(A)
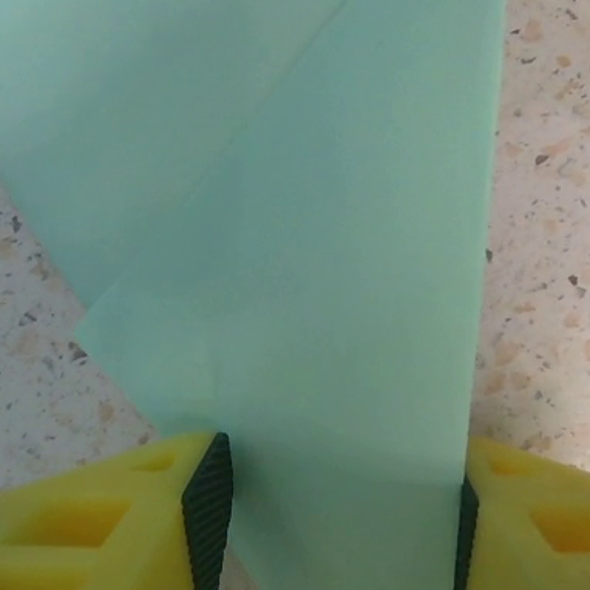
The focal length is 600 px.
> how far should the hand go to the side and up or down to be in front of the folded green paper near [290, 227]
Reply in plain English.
Translate 1 cm left and 3 cm up.
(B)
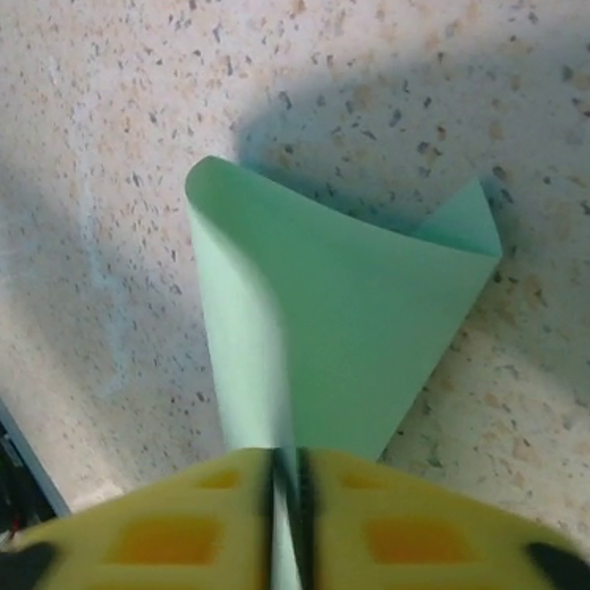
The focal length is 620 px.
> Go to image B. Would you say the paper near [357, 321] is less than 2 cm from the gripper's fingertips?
No
